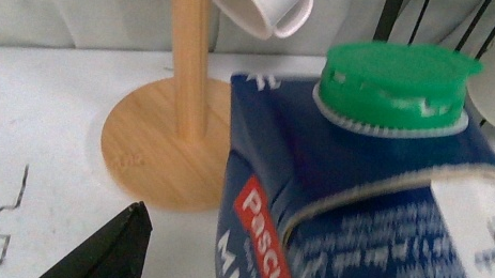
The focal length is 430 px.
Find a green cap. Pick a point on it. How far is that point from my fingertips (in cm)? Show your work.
Where the fingertips would meet: at (314, 207), depth ≈ 10.2 cm
Green cap: at (375, 83), depth ≈ 7.9 cm
Ahead = object depth − fingertip depth = 7.9 − 10.2 = -2.3 cm
Right of the fingertips ≈ 0.9 cm
Down from the fingertips ≈ -2.8 cm
Total distance = √(ahead² + right² + down²) = √((-2.3)² + 0.9² + (-2.8)²) = 3.7 cm
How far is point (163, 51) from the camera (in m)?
0.39
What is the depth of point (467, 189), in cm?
6.9
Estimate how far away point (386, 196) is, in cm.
6.8
